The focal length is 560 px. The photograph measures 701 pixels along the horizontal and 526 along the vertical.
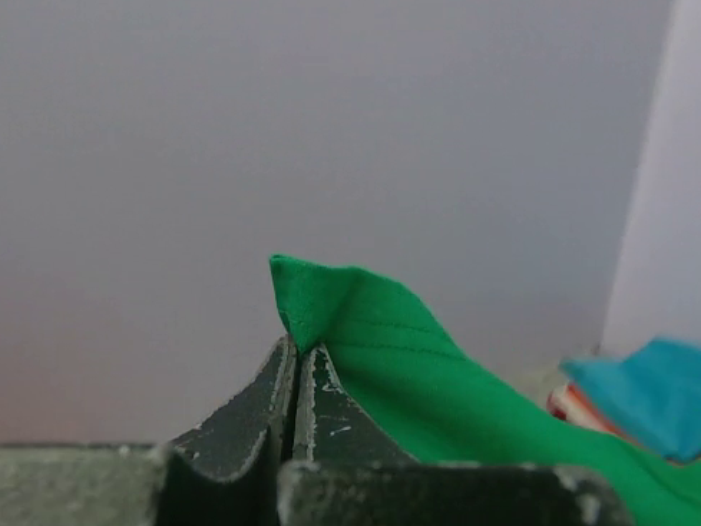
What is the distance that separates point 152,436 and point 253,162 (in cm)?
37.1

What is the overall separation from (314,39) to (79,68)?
24.8 cm

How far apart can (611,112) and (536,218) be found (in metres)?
0.195

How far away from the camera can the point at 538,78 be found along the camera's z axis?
794 millimetres

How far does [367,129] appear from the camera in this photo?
0.696 m

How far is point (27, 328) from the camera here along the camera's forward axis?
583 millimetres

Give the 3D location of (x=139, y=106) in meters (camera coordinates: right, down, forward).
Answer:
(-0.214, -0.158, 0.563)

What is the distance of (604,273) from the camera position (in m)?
1.018

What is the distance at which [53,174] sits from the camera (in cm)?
54.7

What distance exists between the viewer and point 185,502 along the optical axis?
0.133ft

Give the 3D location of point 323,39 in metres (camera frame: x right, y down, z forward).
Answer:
(-0.031, -0.248, 0.632)

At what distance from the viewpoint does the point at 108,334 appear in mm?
628

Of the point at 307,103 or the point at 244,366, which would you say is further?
the point at 244,366

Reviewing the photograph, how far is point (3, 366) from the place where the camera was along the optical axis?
58.4 cm

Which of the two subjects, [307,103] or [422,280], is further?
[422,280]

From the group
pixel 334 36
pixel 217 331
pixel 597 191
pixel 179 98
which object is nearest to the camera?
pixel 179 98

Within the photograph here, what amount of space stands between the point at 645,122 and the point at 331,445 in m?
1.001

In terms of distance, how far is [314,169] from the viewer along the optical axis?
682mm

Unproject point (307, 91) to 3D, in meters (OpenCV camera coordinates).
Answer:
(-0.049, -0.195, 0.643)

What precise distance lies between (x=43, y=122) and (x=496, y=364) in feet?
2.518

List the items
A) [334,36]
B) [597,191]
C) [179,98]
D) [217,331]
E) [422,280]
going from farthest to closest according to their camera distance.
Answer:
[597,191], [422,280], [217,331], [334,36], [179,98]

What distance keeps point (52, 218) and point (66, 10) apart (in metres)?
0.198

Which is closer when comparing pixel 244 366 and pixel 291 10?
pixel 291 10
